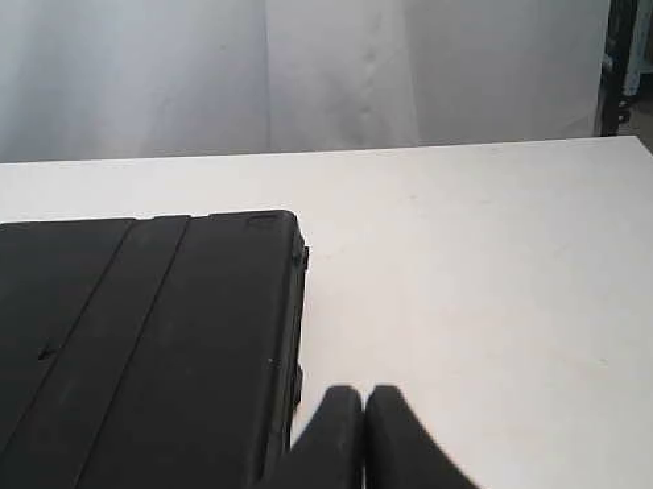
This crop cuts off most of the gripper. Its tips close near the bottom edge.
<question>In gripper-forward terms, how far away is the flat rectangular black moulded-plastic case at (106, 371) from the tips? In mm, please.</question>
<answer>186 millimetres</answer>
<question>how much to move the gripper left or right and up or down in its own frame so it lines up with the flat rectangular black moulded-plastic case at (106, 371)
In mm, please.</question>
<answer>left: 120 millimetres / down: 75 millimetres</answer>
